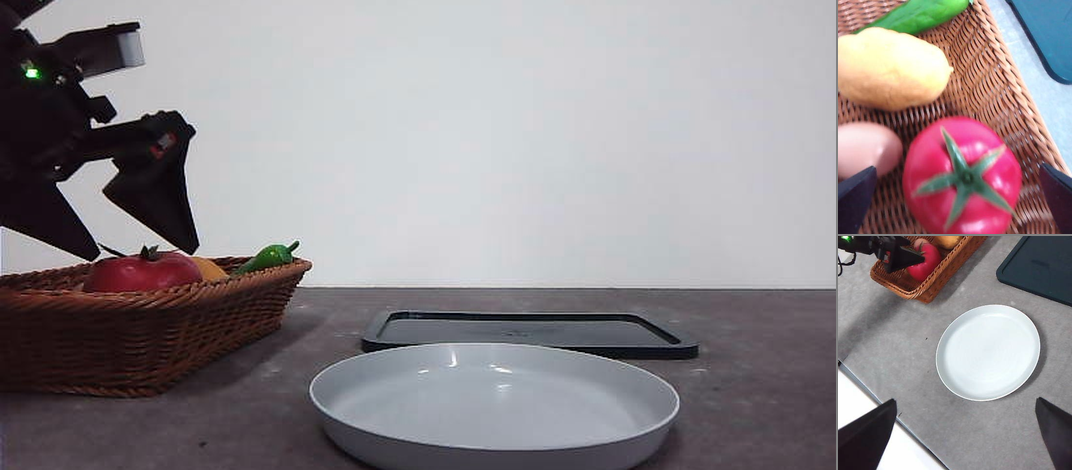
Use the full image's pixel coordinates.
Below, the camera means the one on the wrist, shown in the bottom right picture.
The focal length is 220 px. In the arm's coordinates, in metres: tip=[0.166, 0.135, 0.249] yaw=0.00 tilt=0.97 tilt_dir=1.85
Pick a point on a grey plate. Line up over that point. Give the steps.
Grey plate: at (987, 350)
Where the gripper would land: (1026, 454)
Offset right in the image ≈ -0.044 m
Offset up in the image ≈ 0.168 m
Image right, in the arm's axes = (cos(yaw), sin(yaw)) = (cos(0.00), sin(0.00)) = (1.000, 0.000)
Image up, in the arm's axes = (-sin(yaw), cos(yaw)) = (0.000, 1.000)
Move = offset right · image right + offset up · image up = -0.044 · (1.000, 0.000) + 0.168 · (0.000, 1.000) = (-0.044, 0.168) m
Target = tip + move = (0.166, 0.135) + (-0.044, 0.168) = (0.122, 0.303) m
Length of the move = √((-0.044)² + 0.168²) = 0.174 m
Lined up before moving (within 0.02 m)? 0.174 ≥ 0.02, so no
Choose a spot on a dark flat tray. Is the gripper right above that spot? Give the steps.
Dark flat tray: at (1064, 270)
Where the gripper would land: (1026, 454)
Offset right in the image ≈ 0.114 m
Offset up in the image ≈ 0.307 m
Image right, in the arm's axes = (cos(yaw), sin(yaw)) = (cos(0.00), sin(0.00)) = (1.000, 0.000)
Image up, in the arm's axes = (-sin(yaw), cos(yaw)) = (0.000, 1.000)
Move = offset right · image right + offset up · image up = 0.114 · (1.000, 0.000) + 0.307 · (0.000, 1.000) = (0.114, 0.307) m
Target = tip + move = (0.166, 0.135) + (0.114, 0.307) = (0.280, 0.442) m
Length of the move = √(0.114² + 0.307²) = 0.327 m
Lined up (within 0.02 m)? 0.327 ≥ 0.02, so no
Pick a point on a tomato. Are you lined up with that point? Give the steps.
Tomato: at (926, 258)
Where the gripper would land: (1026, 454)
Offset right in the image ≈ -0.142 m
Offset up in the image ≈ 0.370 m
Image right, in the arm's axes = (cos(yaw), sin(yaw)) = (cos(0.00), sin(0.00)) = (1.000, 0.000)
Image up, in the arm's axes = (-sin(yaw), cos(yaw)) = (0.000, 1.000)
Move = offset right · image right + offset up · image up = -0.142 · (1.000, 0.000) + 0.370 · (0.000, 1.000) = (-0.142, 0.370) m
Target = tip + move = (0.166, 0.135) + (-0.142, 0.370) = (0.024, 0.505) m
Length of the move = √((-0.142)² + 0.370²) = 0.396 m
Lined up (within 0.02 m)? 0.396 ≥ 0.02, so no
